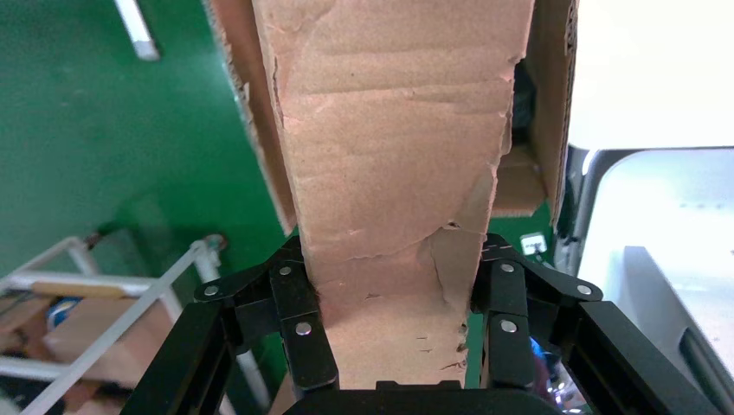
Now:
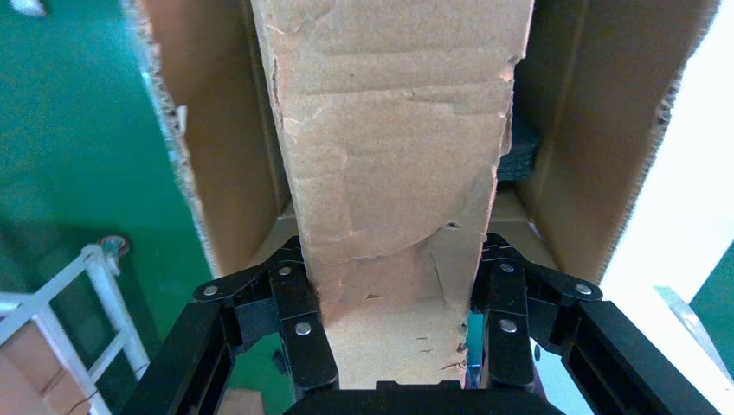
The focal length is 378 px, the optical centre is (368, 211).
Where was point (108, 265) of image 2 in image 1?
[211, 258]
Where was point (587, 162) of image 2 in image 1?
[553, 96]
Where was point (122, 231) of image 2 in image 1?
[220, 229]
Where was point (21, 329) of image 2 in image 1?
[152, 305]
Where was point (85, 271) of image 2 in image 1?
[193, 263]
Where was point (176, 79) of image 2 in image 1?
[243, 66]
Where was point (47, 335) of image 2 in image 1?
[170, 309]
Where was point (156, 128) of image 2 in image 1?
[242, 139]
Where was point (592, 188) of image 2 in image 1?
[555, 115]
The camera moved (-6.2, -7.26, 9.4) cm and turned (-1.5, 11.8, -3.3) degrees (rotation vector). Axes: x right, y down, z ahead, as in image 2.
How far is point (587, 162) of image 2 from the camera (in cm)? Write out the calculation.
In image 1: (553, 96)
Lens distortion: small
Without the rotation = (553, 96) rotated by (1.5, -11.8, 3.3) degrees = (471, 102)
Disparity in x = 471 − 587 = -116 px
Pixels from centre = 471 − 368 = 103 px
Depth = (focal length × move right − pixels from centre × move ahead) / disparity = (378 × (-6.2) − 103 × 9.4) / (-116) = (-2343.6 − 968.2) / (-116) = -3311.8 / (-116) = 28.6 cm
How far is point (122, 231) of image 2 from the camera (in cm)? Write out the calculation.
In image 1: (220, 229)
Lens distortion: small
Without the rotation = (220, 229) rotated by (1.5, -11.8, 3.3) degrees = (120, 209)
Disparity in y = 209 − 231 = -22 px
Pixels from centre = 209 − 211 = -2 px
Depth = (focal length × move down − pixels from centre × move ahead) / disparity = (378 × (-7.26) − (-2) × 9.4) / (-22) = (-2744.28 − (-18.8)) / (-22) = -2725.48 / (-22) = 123.9 cm
